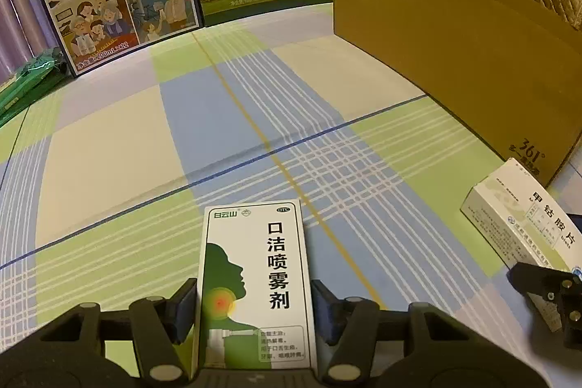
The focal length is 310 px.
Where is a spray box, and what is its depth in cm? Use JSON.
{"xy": [254, 320], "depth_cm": 13.1}
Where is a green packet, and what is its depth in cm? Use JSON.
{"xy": [41, 74], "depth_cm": 34.3}
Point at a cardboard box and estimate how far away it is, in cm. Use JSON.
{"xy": [518, 222], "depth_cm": 14.6}
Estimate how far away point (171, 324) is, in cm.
10.3
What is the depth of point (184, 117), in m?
0.280
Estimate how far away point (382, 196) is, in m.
0.203
